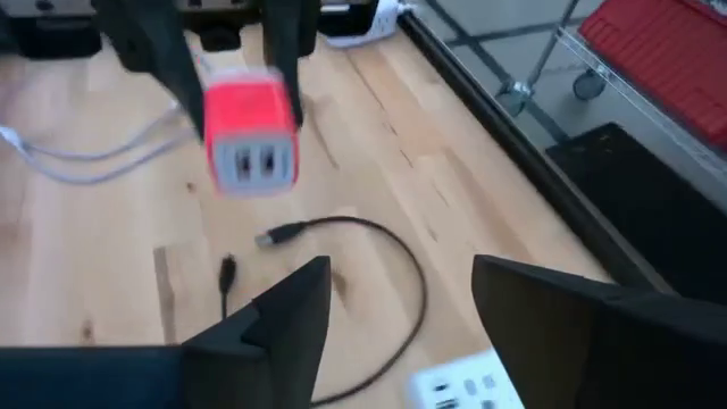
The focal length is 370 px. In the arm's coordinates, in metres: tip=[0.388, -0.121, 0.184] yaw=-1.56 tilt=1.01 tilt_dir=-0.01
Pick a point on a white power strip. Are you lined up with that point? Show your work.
White power strip: pixel (468, 384)
Going straight down, the gripper lands at: (369, 394)
Error right in the picture ≈ 0.060 m
Error up in the picture ≈ 0.000 m
Picture right, in the arm's axes = (cos(yaw), sin(yaw)) = (cos(-1.56), sin(-1.56)) = (0.011, -1.000)
Picture up, in the arm's axes = (-sin(yaw), cos(yaw)) = (1.000, 0.011)
Move = error right · picture right + error up · picture up = 0.060 · (0.011, -1.000) + 0.000 · (1.000, 0.011) = (0.001, -0.060) m
Goal = tip + move = (0.388, -0.121) + (0.001, -0.060) = (0.389, -0.181) m
Length of the move = √(0.001² + (-0.060)²) = 0.060 m
Lined up (within 0.02 m)? 0.060 ≥ 0.02, so no
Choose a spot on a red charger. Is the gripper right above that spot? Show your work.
Red charger: pixel (251, 130)
Going straight down, the gripper lands at: (369, 394)
Error right in the picture ≈ -0.051 m
Error up in the picture ≈ 0.047 m
Picture right, in the arm's axes = (cos(yaw), sin(yaw)) = (cos(-1.56), sin(-1.56)) = (0.011, -1.000)
Picture up, in the arm's axes = (-sin(yaw), cos(yaw)) = (1.000, 0.011)
Move = error right · picture right + error up · picture up = -0.051 · (0.011, -1.000) + 0.047 · (1.000, 0.011) = (0.046, 0.052) m
Goal = tip + move = (0.388, -0.121) + (0.046, 0.052) = (0.434, -0.069) m
Length of the move = √(0.046² + 0.052²) = 0.069 m
Lined up (within 0.02 m)? 0.069 ≥ 0.02, so no
